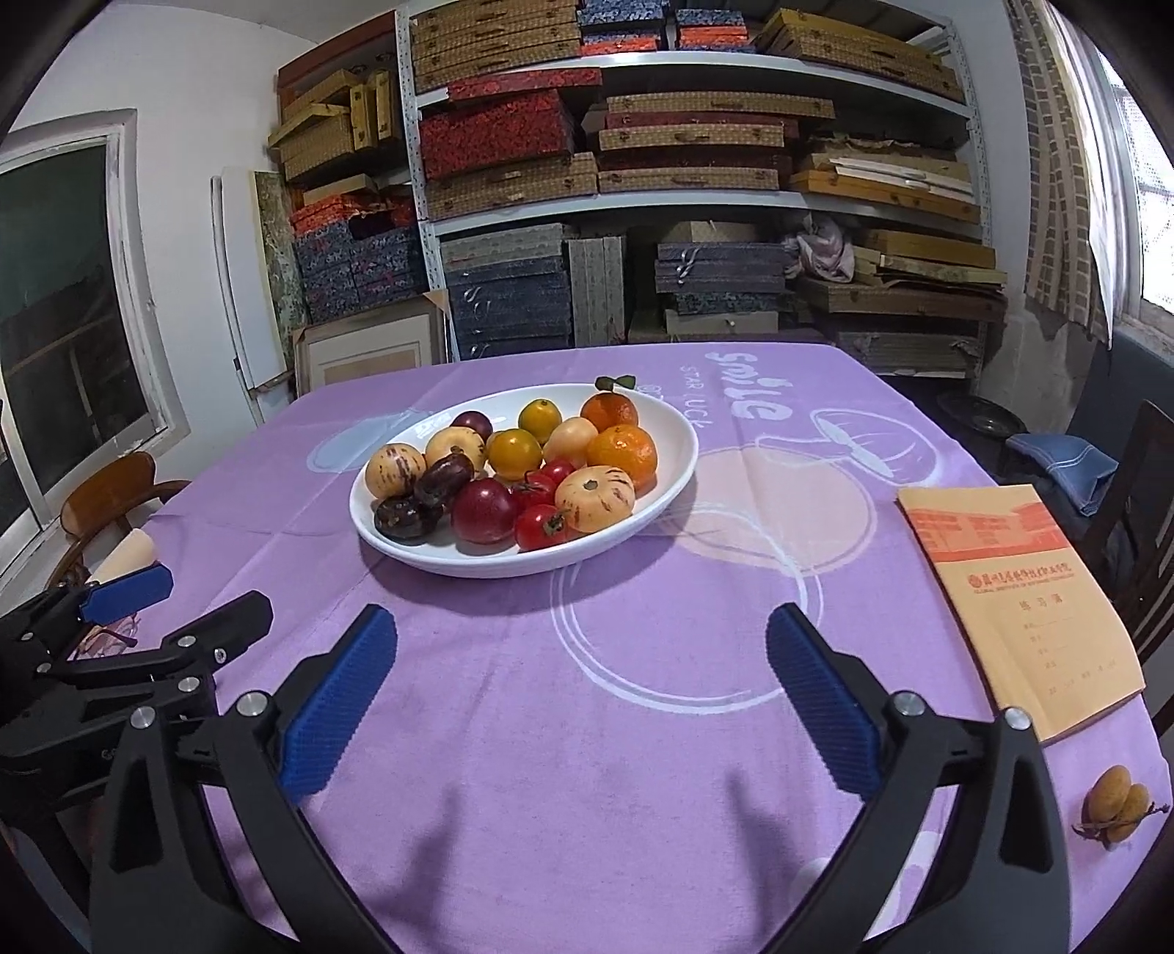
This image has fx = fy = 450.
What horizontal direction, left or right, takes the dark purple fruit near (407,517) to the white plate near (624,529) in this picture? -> Right
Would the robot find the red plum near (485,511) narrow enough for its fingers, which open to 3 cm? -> No
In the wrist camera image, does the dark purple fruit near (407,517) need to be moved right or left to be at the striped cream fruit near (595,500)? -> Right
